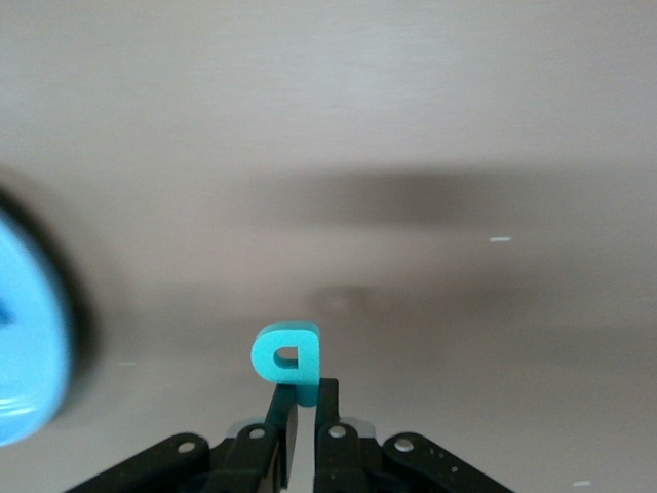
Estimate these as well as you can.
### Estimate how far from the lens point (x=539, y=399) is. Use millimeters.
232 millimeters.

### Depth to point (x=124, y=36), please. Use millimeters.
It's 204 millimeters away.

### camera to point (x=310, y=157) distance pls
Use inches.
Approximately 8.2 inches.

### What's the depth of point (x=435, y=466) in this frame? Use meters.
Somewhere near 0.100 meters.

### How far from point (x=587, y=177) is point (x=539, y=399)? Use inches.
~5.1 inches

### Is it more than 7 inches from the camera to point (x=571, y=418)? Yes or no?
Yes

